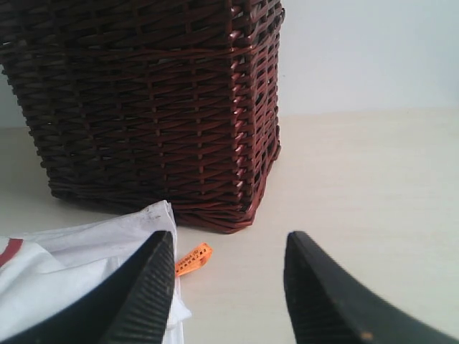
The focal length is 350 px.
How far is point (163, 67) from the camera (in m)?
0.328
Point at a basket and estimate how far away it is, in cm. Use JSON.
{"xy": [147, 97], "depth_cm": 35.0}
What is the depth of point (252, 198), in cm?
40.1
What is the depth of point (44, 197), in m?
0.492
